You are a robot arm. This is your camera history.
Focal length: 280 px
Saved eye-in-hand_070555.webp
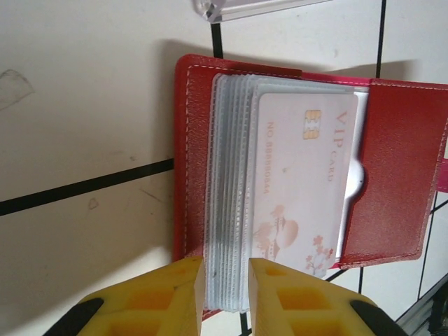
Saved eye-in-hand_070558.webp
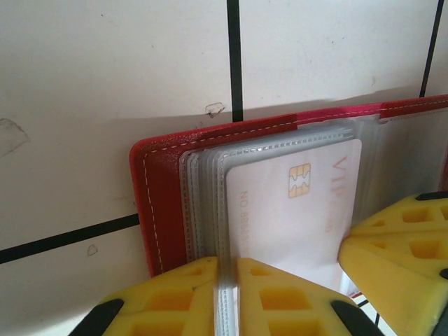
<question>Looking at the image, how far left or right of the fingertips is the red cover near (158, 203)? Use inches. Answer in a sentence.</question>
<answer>The left/right gap between the gripper fingers and the red cover near (158, 203) measures 0.8 inches to the left.</answer>
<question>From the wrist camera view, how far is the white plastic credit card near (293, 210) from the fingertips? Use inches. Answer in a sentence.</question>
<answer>The Euclidean distance from the gripper fingertips to the white plastic credit card near (293, 210) is 1.2 inches.</answer>
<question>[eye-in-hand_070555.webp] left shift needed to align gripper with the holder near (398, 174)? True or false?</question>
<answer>false</answer>
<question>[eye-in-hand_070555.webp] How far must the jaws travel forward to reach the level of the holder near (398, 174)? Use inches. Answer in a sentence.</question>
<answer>Projected onto the approach axis, the distance from the fingertips to the holder near (398, 174) comes to 2.6 inches.</answer>
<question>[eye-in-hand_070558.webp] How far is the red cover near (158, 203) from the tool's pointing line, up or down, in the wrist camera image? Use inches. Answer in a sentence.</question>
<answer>Looking through the wrist camera, the vertical separation between the gripper's forward line and the red cover near (158, 203) is 1.1 inches up.</answer>
